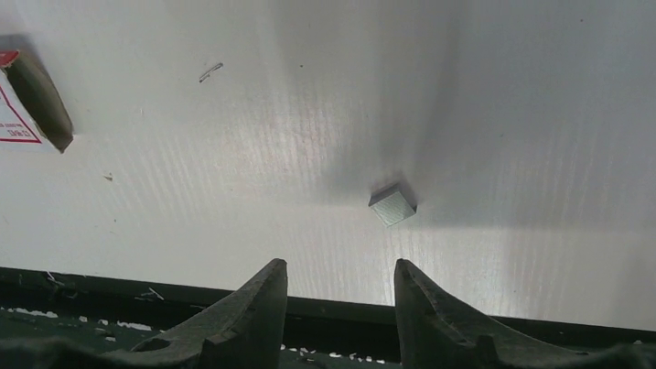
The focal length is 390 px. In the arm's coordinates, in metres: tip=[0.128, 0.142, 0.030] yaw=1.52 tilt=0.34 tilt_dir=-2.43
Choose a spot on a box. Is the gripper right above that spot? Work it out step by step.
Box: pixel (11, 116)
Where the gripper would land: (354, 224)
Error right in the image ≈ -0.140 m
Error up in the image ≈ 0.042 m
Image right, in the arm's axes = (cos(yaw), sin(yaw)) = (cos(1.52), sin(1.52)) = (0.051, 0.999)
Image up, in the arm's axes = (-sin(yaw), cos(yaw)) = (-0.999, 0.051)
Move = error right · image right + error up · image up = -0.140 · (0.051, 0.999) + 0.042 · (-0.999, 0.051) = (-0.049, -0.138) m
Goal = tip + move = (0.128, 0.142) + (-0.049, -0.138) = (0.079, 0.004) m
Length of the move = √((-0.049)² + (-0.138)²) = 0.146 m
Lined up (within 0.02 m)? 0.146 ≥ 0.02, so no
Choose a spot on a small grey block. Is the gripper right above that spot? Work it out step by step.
Small grey block: pixel (393, 208)
Where the gripper would land: (354, 224)
Error right in the image ≈ 0.016 m
Error up in the image ≈ 0.014 m
Image right, in the arm's axes = (cos(yaw), sin(yaw)) = (cos(1.52), sin(1.52)) = (0.051, 0.999)
Image up, in the arm's axes = (-sin(yaw), cos(yaw)) = (-0.999, 0.051)
Move = error right · image right + error up · image up = 0.016 · (0.051, 0.999) + 0.014 · (-0.999, 0.051) = (-0.013, 0.017) m
Goal = tip + move = (0.128, 0.142) + (-0.013, 0.017) = (0.115, 0.159) m
Length of the move = √((-0.013)² + 0.017²) = 0.021 m
Lined up (within 0.02 m)? 0.021 ≥ 0.02, so no
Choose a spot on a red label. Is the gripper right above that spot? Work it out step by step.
Red label: pixel (5, 57)
Where the gripper would land: (354, 224)
Error right in the image ≈ -0.135 m
Error up in the image ≈ 0.063 m
Image right, in the arm's axes = (cos(yaw), sin(yaw)) = (cos(1.52), sin(1.52)) = (0.051, 0.999)
Image up, in the arm's axes = (-sin(yaw), cos(yaw)) = (-0.999, 0.051)
Move = error right · image right + error up · image up = -0.135 · (0.051, 0.999) + 0.063 · (-0.999, 0.051) = (-0.070, -0.132) m
Goal = tip + move = (0.128, 0.142) + (-0.070, -0.132) = (0.058, 0.010) m
Length of the move = √((-0.070)² + (-0.132)²) = 0.149 m
Lined up (within 0.02 m)? 0.149 ≥ 0.02, so no
